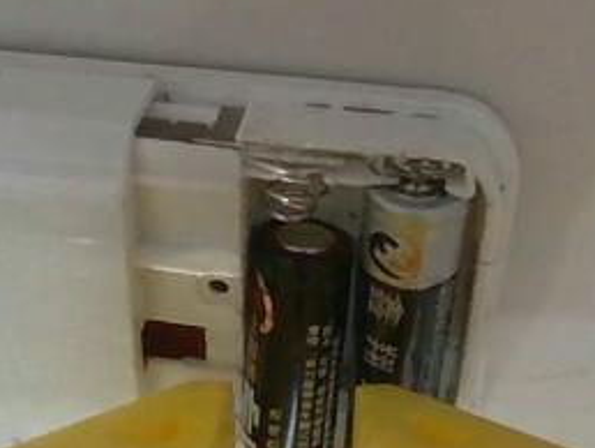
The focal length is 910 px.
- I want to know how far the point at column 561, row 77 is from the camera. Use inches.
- Roughly 3.4 inches.
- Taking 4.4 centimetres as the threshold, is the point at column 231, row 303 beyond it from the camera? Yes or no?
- Yes
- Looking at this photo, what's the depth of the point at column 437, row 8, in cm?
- Depth: 8.4 centimetres.
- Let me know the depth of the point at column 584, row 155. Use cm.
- Roughly 9.0 centimetres from the viewpoint.
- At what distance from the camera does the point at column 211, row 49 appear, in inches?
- Roughly 3.6 inches.
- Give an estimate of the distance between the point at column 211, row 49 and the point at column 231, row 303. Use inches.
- Around 1.0 inches, point to point.
